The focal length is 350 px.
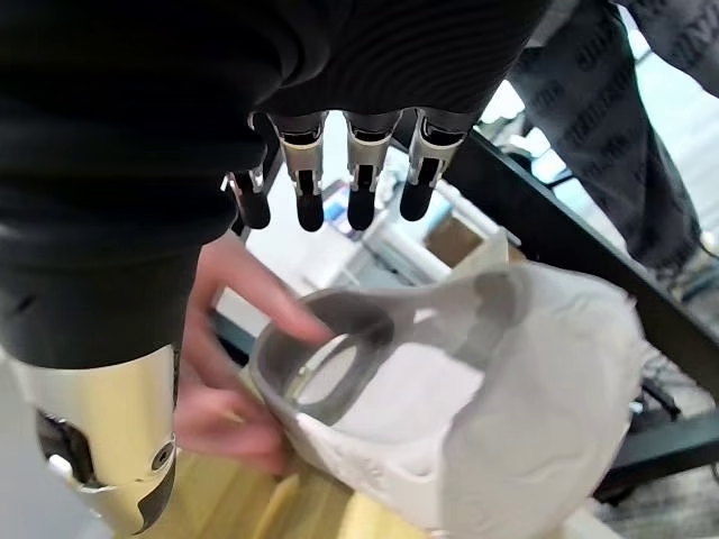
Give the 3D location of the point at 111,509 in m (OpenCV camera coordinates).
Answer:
(-0.053, 0.052, 0.082)

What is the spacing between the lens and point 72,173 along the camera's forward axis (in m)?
0.045

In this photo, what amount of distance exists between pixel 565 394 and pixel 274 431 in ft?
0.403

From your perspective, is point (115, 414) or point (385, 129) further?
point (385, 129)

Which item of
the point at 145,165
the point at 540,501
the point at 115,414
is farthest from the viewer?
the point at 540,501

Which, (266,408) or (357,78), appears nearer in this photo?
(357,78)

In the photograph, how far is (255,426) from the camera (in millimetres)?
166

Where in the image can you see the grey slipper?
(449, 392)

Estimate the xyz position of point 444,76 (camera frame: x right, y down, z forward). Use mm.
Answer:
(21, -43, 74)

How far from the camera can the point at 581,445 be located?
11.3cm

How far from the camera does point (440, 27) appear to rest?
0.061 m

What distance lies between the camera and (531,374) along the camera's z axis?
0.118 metres

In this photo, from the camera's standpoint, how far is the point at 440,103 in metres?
0.082

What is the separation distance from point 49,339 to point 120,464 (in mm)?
35

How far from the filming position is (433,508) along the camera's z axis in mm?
116

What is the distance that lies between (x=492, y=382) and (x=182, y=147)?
0.362ft

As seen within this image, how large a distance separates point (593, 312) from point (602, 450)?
4.4 cm

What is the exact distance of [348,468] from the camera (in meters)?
0.139
